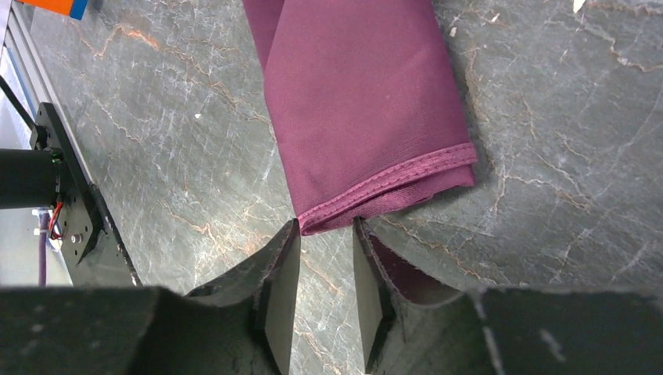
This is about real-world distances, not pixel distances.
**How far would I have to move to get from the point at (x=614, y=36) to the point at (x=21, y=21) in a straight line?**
~65.2 cm

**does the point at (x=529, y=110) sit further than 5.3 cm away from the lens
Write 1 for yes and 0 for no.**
1

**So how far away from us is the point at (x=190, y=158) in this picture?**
24.9 cm.

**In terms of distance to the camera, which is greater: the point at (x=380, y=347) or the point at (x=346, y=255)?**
My answer is the point at (x=346, y=255).

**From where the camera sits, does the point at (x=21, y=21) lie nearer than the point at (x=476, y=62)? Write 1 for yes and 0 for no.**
0

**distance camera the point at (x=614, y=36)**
Approximately 11.1 cm.

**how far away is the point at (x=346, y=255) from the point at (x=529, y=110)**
The distance is about 10.4 cm.

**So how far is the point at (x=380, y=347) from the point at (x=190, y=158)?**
Close to 21.9 cm.

